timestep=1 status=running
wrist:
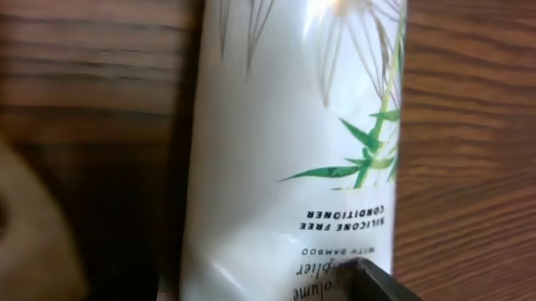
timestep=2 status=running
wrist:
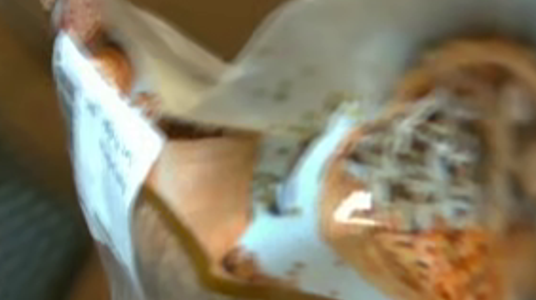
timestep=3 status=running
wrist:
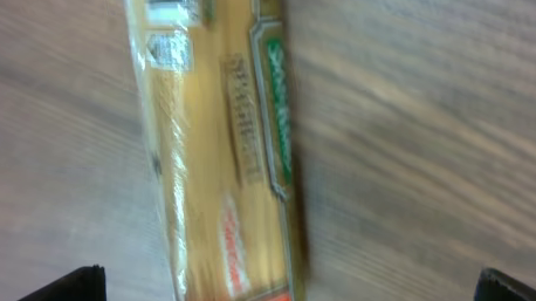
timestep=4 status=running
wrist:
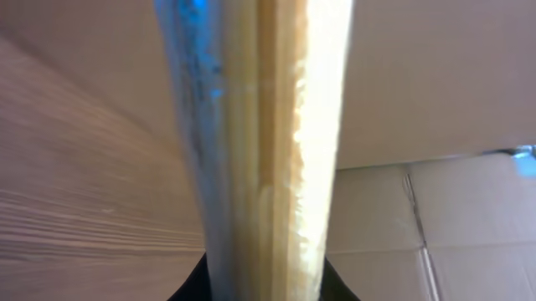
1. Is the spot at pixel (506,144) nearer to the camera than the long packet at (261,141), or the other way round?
The long packet at (261,141).
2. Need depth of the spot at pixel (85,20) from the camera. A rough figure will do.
23 cm.
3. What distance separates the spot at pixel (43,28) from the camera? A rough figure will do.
23 cm.
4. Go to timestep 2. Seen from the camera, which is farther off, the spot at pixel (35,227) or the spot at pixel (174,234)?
The spot at pixel (35,227).
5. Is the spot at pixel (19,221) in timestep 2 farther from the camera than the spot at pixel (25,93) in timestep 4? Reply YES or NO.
YES.
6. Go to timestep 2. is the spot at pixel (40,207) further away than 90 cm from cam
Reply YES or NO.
NO.
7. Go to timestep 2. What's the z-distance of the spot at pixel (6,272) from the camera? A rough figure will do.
62 cm.
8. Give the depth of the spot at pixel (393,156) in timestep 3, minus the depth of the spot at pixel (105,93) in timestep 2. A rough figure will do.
7 cm.
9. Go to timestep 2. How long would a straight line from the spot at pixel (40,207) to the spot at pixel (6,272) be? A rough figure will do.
8 cm.
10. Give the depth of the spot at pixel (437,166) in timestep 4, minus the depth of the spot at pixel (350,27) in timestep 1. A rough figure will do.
60 cm.
